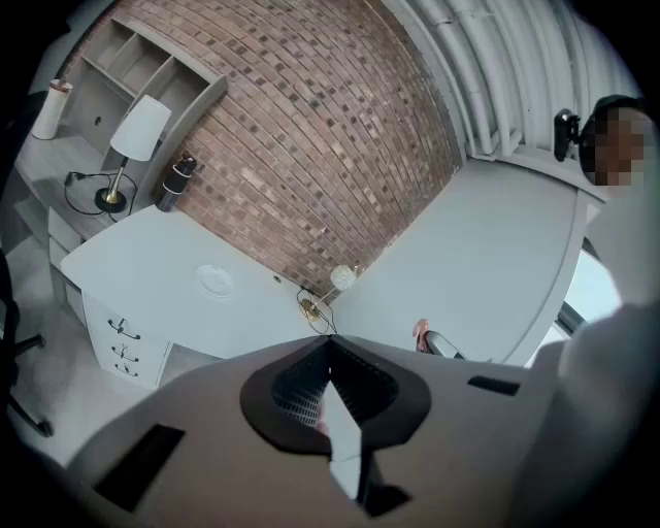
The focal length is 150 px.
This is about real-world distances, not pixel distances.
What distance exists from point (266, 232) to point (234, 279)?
31.7cm

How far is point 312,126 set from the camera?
608 mm

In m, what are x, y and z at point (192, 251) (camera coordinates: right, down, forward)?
(-0.527, -0.038, 0.496)

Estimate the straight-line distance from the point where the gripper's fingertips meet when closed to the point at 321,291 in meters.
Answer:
1.083

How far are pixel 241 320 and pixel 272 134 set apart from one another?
0.784 m

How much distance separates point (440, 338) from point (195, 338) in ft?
1.742

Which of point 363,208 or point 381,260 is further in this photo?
point 381,260

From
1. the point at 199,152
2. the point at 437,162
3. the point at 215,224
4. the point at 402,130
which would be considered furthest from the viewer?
the point at 437,162

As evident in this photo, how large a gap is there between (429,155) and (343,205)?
0.805 m

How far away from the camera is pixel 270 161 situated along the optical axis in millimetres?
632

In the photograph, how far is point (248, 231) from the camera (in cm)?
76.0

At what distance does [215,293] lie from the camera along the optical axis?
451 mm

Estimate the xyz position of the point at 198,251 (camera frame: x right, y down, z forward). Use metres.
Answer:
(-0.520, -0.039, 0.524)

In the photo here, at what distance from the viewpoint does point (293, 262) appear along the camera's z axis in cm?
95.8

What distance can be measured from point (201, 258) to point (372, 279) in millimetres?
1077

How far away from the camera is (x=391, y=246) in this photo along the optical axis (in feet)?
3.932

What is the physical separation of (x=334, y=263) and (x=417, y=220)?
2.553ft

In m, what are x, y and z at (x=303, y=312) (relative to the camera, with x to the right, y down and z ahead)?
(-0.133, 0.291, 0.838)

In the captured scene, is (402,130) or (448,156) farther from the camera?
(448,156)

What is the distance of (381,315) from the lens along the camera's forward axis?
39.76 inches

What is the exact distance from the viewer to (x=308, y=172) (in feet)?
2.371

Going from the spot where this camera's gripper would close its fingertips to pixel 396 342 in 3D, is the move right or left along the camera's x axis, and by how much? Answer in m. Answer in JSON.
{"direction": "right", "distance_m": 0.426}

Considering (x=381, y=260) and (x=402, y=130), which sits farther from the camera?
(x=381, y=260)

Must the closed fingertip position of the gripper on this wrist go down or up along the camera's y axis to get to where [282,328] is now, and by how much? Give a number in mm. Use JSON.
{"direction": "down", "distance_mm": 229}

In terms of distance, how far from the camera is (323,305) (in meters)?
1.095

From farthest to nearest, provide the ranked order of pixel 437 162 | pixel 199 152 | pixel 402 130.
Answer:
pixel 437 162
pixel 402 130
pixel 199 152

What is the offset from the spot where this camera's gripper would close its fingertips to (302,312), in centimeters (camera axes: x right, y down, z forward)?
(-14.5, 23.6, 72.3)
